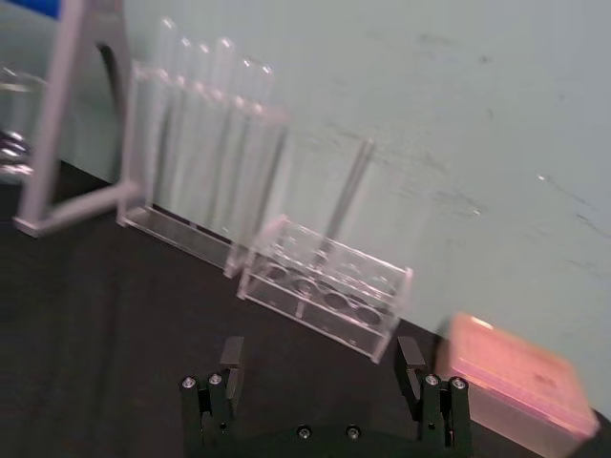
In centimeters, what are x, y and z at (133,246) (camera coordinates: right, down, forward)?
(-18.8, 1.9, 41.4)

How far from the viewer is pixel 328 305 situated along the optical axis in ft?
1.34

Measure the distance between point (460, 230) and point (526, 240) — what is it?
6.2 centimetres

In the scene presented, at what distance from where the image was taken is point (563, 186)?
34.2 cm

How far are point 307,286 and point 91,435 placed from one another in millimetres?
246

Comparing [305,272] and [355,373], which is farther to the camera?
[305,272]

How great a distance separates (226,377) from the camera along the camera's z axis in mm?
142

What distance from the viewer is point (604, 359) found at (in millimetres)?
381

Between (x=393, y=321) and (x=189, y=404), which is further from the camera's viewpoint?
(x=393, y=321)

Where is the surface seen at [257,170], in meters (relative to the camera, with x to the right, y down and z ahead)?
(-0.054, -0.070, 0.446)

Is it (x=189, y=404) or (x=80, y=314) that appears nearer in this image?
(x=189, y=404)

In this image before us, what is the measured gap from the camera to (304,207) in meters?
0.44

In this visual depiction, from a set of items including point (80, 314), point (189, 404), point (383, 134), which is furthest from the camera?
point (383, 134)

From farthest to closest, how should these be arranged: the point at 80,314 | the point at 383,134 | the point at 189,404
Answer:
the point at 383,134
the point at 80,314
the point at 189,404

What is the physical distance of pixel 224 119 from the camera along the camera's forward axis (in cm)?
43.8

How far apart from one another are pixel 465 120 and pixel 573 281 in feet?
0.63

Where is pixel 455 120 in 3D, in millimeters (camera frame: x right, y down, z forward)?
(145, -103, 355)

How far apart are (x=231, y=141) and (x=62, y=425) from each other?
31.7 centimetres

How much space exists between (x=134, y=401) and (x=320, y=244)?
0.808 ft

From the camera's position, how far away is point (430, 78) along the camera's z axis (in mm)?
350

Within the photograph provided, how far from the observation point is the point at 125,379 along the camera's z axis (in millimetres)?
272

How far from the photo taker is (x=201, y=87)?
14.80 inches

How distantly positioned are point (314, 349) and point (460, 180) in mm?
218
